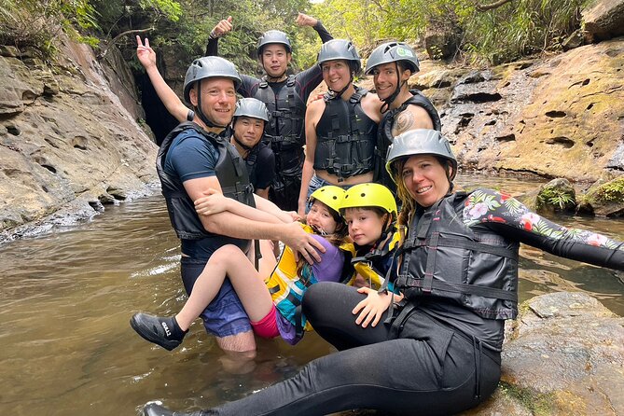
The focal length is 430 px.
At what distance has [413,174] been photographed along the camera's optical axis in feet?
7.61

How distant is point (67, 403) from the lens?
2.51m

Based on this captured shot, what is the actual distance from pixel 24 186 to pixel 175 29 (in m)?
13.6

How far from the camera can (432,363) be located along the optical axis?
195 cm

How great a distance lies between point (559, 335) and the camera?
8.43 ft

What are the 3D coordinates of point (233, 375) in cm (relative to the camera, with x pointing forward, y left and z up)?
(284, 52, -111)

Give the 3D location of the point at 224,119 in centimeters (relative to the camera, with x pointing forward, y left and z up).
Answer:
(326, 67, 67)

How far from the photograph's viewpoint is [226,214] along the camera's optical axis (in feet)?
9.61

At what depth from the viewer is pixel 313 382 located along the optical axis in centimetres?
202

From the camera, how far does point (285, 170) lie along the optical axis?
5.47 metres

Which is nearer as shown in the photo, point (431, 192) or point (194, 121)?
point (431, 192)

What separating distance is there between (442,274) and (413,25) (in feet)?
49.9

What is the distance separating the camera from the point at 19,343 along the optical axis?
329 centimetres

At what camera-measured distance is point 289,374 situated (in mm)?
2896

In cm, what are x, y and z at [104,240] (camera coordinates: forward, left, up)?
(640, 310, -48)

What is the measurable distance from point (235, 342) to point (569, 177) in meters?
8.60

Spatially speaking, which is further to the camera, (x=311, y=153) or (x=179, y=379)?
(x=311, y=153)

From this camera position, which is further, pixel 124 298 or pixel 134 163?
pixel 134 163

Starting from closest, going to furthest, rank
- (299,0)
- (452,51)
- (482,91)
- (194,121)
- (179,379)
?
(179,379)
(194,121)
(482,91)
(452,51)
(299,0)

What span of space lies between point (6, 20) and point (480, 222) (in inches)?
422

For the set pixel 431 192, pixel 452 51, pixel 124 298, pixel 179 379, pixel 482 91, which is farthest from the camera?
pixel 452 51

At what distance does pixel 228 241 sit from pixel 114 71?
15777 millimetres

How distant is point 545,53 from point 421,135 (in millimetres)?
12715
